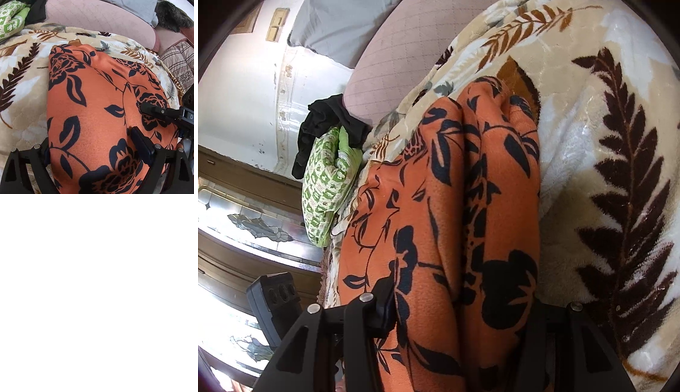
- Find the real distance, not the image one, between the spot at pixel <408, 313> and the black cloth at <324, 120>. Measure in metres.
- 0.646 m
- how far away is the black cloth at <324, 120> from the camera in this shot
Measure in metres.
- 0.465 m
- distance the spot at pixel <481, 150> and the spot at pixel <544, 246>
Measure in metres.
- 0.063 m
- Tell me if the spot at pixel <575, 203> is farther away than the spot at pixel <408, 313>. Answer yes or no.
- yes
